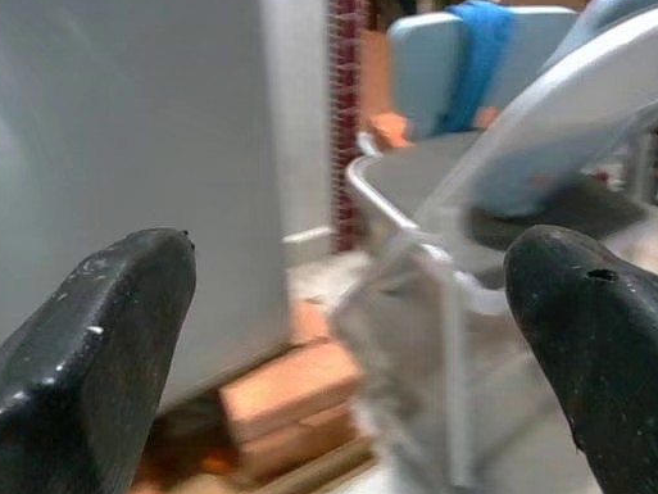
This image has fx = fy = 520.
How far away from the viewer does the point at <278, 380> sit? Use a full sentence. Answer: The point at <278, 380> lies at roughly 84.2cm from the camera.
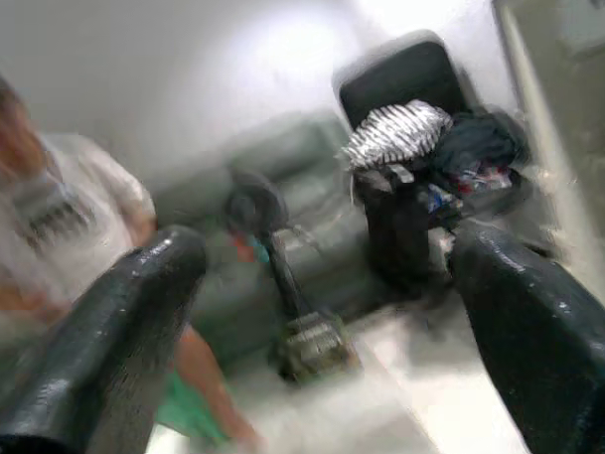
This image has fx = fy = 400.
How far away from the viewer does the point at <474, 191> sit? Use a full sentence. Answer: The point at <474, 191> lies at roughly 98.6cm from the camera.
